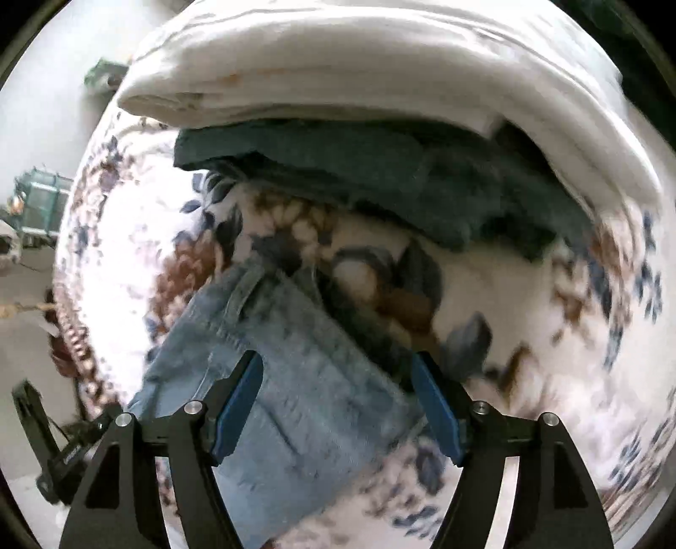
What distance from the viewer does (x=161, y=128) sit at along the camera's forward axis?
11.67 inches

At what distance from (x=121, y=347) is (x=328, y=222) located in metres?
0.371

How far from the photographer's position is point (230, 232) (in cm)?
24.5

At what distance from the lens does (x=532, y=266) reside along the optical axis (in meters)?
0.188

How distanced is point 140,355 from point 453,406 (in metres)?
0.387

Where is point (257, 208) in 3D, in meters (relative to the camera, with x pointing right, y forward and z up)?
(-0.077, 0.242, 0.077)

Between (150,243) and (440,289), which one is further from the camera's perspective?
(150,243)

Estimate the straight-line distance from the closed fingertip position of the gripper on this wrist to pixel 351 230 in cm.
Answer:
12.6

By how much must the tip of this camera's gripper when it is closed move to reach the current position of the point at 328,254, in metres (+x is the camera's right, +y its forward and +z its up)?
(-0.008, 0.097, 0.064)

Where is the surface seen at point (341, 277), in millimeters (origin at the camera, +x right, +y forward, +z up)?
(5, 223, 8)

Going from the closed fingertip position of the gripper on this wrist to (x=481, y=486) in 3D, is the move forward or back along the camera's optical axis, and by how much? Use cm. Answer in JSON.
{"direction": "back", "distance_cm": 8.9}

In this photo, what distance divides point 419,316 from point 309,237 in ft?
0.388

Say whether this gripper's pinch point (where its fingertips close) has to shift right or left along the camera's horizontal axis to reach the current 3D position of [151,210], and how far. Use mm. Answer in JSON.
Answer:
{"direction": "left", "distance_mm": 257}

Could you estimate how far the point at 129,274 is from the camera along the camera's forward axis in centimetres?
29.8

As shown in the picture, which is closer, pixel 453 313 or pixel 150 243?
pixel 453 313

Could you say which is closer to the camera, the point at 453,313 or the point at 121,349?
the point at 453,313

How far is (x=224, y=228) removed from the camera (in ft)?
0.809

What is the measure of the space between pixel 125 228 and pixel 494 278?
49.2 centimetres

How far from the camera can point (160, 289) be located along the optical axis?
0.275 meters

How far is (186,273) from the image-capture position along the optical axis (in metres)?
0.259

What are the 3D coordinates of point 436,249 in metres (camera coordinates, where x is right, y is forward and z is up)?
(0.085, 0.208, 0.031)

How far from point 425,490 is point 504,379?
127 mm

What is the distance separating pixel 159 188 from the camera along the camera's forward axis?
284 mm

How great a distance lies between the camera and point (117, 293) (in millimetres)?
307

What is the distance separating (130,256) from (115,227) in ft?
0.293
